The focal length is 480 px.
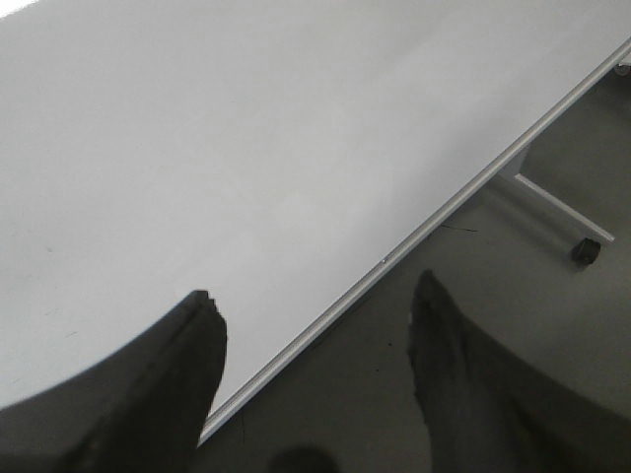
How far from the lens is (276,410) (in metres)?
0.972

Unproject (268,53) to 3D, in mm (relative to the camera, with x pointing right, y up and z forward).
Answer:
(-38, 131, 392)

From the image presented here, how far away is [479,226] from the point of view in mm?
1197

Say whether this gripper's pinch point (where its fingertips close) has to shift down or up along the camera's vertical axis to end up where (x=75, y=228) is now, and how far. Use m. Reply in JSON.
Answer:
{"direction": "up", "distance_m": 0.025}

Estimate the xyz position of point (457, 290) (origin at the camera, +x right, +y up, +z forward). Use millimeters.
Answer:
(323, -168, 1112)

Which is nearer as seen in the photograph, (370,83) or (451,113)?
(370,83)

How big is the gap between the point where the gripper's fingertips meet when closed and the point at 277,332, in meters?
0.363

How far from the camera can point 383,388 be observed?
993 millimetres

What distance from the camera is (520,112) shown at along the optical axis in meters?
0.576

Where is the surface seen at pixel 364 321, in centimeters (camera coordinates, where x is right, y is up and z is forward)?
(10.6, -23.3, 107.5)

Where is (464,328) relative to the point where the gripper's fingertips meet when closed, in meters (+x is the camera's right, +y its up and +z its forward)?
(0.029, 0.012, -0.023)

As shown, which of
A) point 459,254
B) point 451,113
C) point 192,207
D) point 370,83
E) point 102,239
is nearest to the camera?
point 102,239

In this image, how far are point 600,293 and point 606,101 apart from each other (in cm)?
58.7

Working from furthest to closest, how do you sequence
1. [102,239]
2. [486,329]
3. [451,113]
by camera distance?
[486,329] > [451,113] > [102,239]

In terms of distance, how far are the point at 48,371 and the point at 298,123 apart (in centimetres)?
27.4

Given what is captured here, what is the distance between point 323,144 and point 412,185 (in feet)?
0.402

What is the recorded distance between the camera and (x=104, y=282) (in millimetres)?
367

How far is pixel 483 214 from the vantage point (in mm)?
1213

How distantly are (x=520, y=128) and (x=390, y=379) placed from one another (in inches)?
24.17

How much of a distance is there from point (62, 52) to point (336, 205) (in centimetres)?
25.7

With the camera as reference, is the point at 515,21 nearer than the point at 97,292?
No

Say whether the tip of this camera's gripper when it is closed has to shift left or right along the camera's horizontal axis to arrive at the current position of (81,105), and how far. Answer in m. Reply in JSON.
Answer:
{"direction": "left", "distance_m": 0.157}

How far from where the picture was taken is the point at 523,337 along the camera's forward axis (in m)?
1.042

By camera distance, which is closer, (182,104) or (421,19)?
(182,104)

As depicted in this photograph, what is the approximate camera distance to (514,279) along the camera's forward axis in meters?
1.117

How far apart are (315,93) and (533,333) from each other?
853mm

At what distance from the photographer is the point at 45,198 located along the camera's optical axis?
0.331 meters
